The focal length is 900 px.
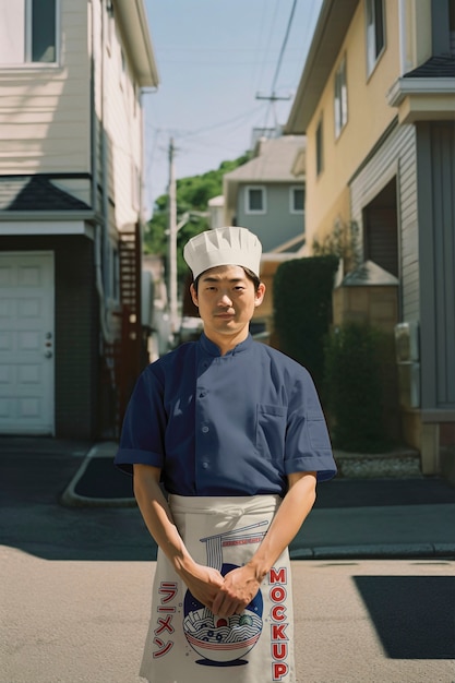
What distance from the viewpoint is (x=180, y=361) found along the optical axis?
2814mm

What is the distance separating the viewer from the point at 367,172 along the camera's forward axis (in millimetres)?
14344

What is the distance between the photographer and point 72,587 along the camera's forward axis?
6.07 meters

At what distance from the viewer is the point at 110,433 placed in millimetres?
14148

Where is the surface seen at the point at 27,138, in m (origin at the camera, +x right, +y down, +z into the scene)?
(-2.98, -3.03, 13.47)

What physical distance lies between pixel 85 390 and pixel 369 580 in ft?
25.6

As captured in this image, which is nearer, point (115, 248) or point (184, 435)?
point (184, 435)

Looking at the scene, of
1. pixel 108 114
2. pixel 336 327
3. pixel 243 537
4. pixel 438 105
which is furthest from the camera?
pixel 108 114

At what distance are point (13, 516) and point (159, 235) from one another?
6316cm

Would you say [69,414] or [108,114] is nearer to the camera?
[69,414]

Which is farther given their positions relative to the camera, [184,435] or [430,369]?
[430,369]

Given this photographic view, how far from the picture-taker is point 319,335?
14.5 metres

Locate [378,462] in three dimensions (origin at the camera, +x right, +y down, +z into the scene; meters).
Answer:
(1.75, 1.40, 10.52)

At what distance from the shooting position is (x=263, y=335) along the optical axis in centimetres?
1969

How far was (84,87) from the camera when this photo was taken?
526 inches

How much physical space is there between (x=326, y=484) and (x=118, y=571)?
409 centimetres

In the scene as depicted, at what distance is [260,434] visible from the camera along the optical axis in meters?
2.66

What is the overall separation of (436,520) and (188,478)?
5.77 meters

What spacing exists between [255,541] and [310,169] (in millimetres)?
20836

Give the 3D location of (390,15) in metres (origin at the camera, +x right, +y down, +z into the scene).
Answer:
(2.15, -4.31, 11.95)

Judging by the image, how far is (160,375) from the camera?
2.79m

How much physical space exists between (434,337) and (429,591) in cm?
495

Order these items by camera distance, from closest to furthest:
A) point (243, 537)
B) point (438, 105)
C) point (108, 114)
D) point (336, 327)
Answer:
point (243, 537)
point (438, 105)
point (336, 327)
point (108, 114)
